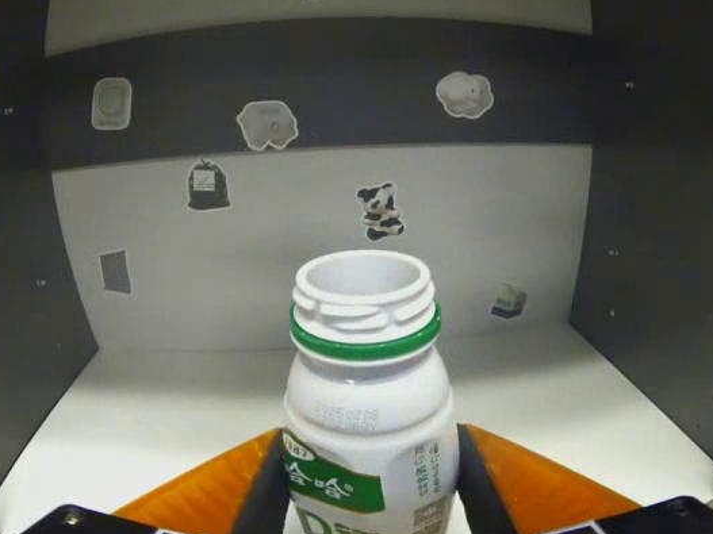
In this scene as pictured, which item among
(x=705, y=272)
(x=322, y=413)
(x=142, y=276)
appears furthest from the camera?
(x=142, y=276)

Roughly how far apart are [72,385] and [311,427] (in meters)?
0.34

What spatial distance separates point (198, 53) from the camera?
0.935ft

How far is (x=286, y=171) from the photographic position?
1.086 ft

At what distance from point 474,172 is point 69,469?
1.367 ft

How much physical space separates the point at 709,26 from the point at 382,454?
321mm

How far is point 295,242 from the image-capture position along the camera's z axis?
0.36m

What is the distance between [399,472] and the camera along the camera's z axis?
0.329ft

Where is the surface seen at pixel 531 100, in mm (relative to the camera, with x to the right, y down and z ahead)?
(149, -159, 321)

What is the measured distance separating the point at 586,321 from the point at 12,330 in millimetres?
503

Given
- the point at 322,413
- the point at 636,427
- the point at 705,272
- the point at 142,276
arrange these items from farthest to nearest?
the point at 142,276, the point at 636,427, the point at 705,272, the point at 322,413

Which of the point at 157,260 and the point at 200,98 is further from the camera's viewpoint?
the point at 157,260

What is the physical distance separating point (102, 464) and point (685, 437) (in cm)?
42.0

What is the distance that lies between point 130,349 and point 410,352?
15.23 inches

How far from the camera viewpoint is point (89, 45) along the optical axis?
0.877 feet

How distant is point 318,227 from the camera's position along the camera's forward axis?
0.35 m

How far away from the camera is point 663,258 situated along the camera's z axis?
26.4cm

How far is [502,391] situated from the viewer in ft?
1.07

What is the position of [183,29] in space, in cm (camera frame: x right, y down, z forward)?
(-14.1, -21.0, 27.5)

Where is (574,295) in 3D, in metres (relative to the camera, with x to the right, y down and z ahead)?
(0.222, 0.037, 0.404)

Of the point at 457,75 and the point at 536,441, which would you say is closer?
the point at 536,441

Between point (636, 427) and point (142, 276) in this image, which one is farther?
point (142, 276)

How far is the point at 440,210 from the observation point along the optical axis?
35.5 centimetres
